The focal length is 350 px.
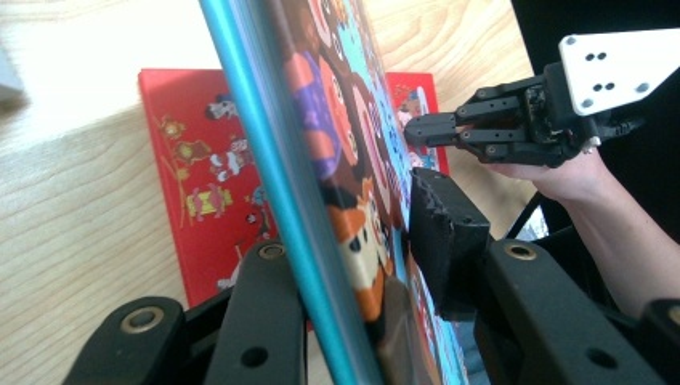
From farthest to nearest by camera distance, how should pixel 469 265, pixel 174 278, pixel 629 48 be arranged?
1. pixel 629 48
2. pixel 174 278
3. pixel 469 265

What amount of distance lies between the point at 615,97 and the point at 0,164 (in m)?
0.338

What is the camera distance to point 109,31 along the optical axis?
7.29 inches

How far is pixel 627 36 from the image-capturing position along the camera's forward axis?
0.720 ft

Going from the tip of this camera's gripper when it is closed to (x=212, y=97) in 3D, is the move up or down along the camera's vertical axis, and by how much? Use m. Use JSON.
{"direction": "up", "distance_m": 0.058}

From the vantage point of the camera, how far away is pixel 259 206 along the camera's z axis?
0.709 feet

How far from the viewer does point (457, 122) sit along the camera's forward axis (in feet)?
0.961

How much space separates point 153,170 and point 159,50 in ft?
0.230

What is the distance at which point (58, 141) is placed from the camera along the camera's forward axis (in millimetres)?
169

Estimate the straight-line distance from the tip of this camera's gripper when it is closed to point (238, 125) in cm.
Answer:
13.1

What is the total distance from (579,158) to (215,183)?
0.295m

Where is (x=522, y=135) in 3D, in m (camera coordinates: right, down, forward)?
(0.140, -0.044, 0.267)

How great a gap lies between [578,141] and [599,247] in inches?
5.92

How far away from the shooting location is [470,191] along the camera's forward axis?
36.6 centimetres

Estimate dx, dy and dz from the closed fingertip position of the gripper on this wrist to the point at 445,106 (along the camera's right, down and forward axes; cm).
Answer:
(9.7, -8.9, 24.2)

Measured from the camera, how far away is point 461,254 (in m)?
0.079

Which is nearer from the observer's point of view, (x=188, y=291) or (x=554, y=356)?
(x=554, y=356)

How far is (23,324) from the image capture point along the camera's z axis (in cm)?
15.8

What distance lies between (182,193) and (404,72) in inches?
8.42

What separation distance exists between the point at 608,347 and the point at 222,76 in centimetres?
21.4

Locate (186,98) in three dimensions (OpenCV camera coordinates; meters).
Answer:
(-0.086, -0.053, 0.196)

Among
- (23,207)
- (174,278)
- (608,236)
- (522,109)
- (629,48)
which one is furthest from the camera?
(608,236)

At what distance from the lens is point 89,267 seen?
0.568 ft

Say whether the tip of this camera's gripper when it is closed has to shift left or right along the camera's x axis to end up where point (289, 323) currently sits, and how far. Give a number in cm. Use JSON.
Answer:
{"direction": "left", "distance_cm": 1.8}

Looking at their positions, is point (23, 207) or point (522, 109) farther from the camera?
point (522, 109)

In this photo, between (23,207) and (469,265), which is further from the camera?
(23,207)

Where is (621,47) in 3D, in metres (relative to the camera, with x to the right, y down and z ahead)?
(0.179, -0.092, 0.220)
